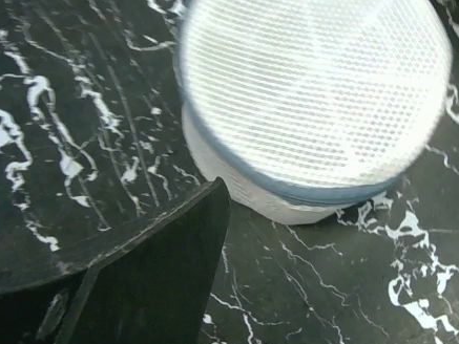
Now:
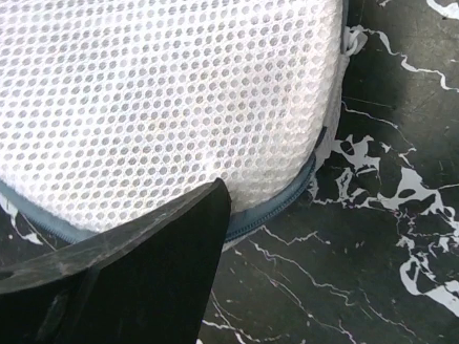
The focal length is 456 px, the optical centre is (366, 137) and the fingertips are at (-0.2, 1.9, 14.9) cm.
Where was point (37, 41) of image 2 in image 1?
[250, 52]
